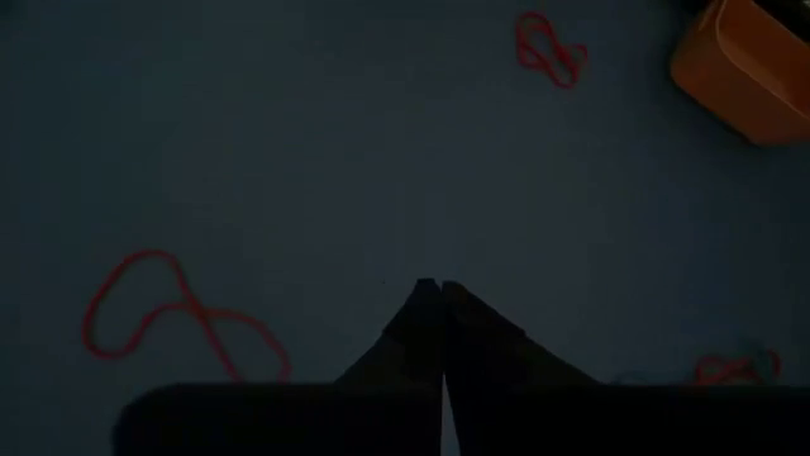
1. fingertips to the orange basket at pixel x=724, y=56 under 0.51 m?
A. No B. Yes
B. Yes
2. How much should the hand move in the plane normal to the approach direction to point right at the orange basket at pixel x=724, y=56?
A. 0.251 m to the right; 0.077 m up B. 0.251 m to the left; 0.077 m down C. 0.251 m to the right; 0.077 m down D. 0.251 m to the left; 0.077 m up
A. 0.251 m to the right; 0.077 m up
